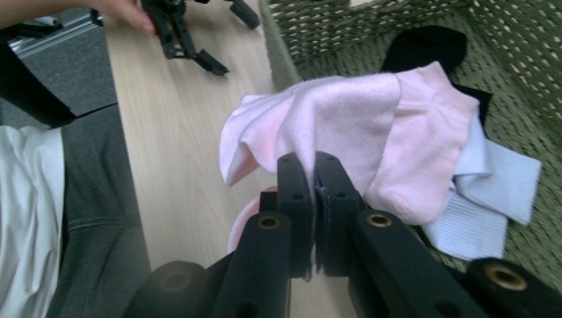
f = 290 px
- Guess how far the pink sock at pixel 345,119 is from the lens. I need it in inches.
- Maybe 5.1 inches.
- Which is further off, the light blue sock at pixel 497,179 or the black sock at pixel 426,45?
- The black sock is farther.
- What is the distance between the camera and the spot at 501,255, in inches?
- The camera is 10.5 inches from the spot at 501,255.
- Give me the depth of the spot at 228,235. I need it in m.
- Around 0.308 metres.
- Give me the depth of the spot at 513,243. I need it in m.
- Its depth is about 0.275 metres.
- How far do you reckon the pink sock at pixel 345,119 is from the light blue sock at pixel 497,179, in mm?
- Best guess: 240 millimetres.
